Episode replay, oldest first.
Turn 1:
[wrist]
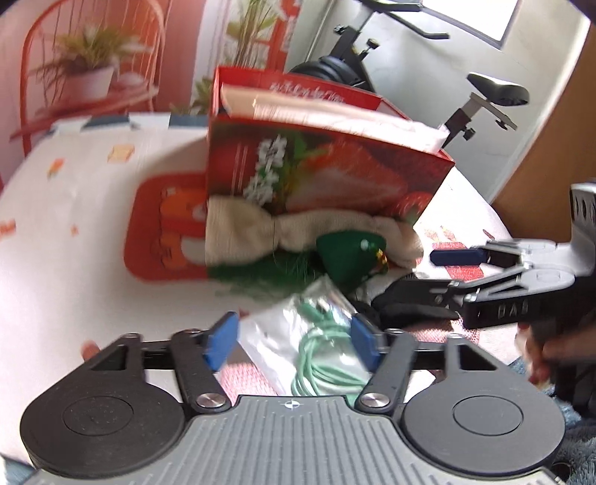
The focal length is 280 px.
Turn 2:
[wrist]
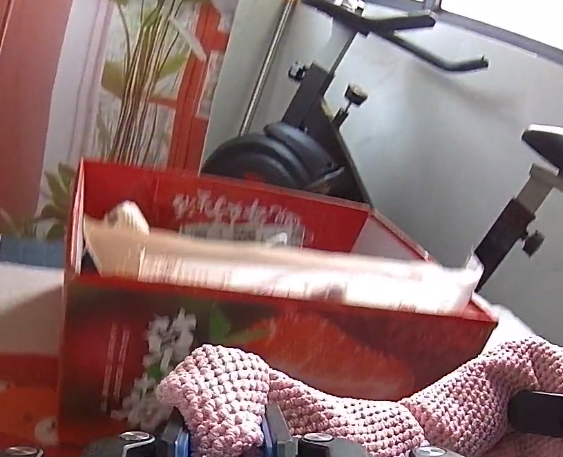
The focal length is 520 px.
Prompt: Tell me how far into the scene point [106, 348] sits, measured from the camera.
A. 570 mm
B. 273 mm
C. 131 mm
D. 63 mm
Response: B

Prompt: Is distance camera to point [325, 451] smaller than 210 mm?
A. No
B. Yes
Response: B

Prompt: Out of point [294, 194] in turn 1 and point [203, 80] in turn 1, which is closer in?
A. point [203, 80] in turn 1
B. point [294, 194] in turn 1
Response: B

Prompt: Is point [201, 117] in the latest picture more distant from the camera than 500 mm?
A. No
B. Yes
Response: B

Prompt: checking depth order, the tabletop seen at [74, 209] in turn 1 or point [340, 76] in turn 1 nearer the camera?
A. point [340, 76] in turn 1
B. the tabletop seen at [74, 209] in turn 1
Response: B

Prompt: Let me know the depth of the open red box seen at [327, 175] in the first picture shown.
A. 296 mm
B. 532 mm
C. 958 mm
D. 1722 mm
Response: A

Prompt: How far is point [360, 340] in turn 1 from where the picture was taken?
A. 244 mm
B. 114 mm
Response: B

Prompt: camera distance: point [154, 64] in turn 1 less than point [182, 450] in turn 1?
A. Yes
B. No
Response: B

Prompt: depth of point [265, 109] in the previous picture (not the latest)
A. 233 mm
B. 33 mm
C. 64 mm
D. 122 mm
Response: A

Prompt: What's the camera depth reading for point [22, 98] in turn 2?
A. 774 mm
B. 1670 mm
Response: A

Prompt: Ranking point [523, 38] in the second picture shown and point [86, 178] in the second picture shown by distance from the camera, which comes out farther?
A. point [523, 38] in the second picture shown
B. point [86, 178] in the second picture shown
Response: A

